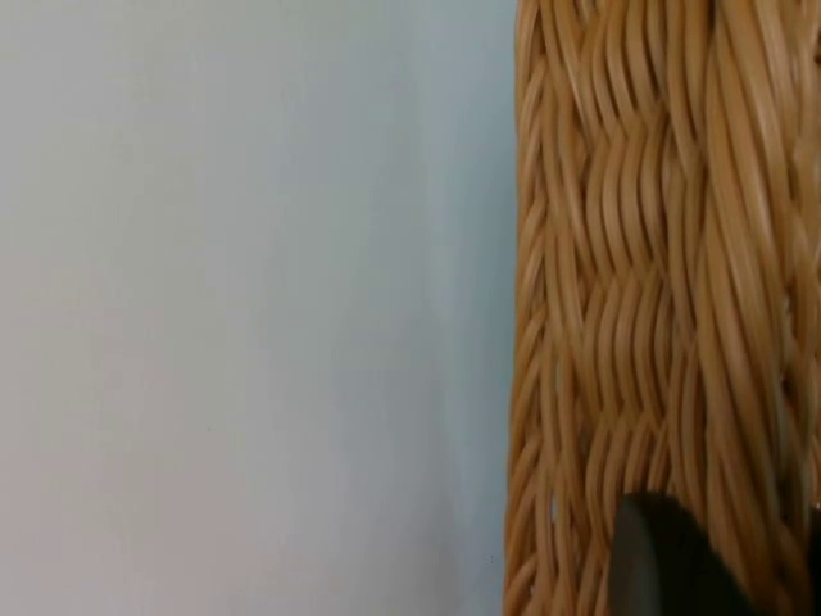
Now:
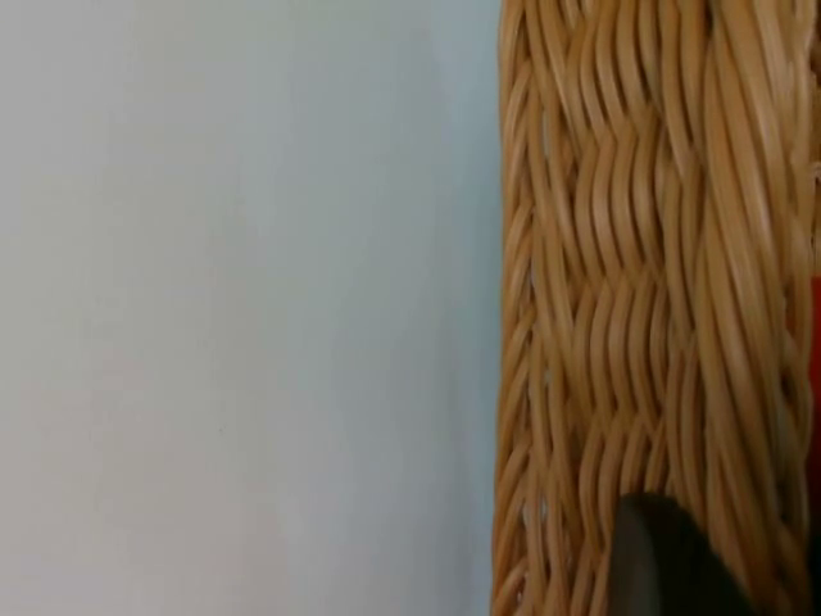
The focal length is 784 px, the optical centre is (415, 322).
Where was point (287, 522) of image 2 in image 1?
[276, 520]
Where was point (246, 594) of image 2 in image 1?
[235, 592]
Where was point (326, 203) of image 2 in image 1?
[316, 199]
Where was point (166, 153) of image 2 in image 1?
[154, 148]
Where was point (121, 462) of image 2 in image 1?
[108, 459]
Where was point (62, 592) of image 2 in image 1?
[48, 589]
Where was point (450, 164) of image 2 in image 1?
[441, 161]
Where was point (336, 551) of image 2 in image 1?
[325, 548]
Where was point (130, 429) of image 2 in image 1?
[117, 426]
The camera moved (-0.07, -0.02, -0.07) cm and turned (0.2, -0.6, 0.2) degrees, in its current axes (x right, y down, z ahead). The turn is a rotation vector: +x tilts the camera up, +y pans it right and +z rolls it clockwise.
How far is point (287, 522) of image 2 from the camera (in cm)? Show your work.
In image 1: (276, 520)
Lens distortion: small
Corrected for the turn = (276, 520) rotated by (-0.2, 0.6, -0.2) degrees = (285, 523)
Shift in x = 285 - 287 = -2 px, too small to triangulate
Depth by eye ≈ 26.9 cm
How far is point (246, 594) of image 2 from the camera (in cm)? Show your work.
In image 1: (235, 592)
Lens distortion: small
Corrected for the turn = (235, 592) rotated by (-0.2, 0.6, -0.2) degrees = (244, 595)
Shift in x = 244 - 246 = -2 px, too small to triangulate
Depth by eye ≈ 25.5 cm
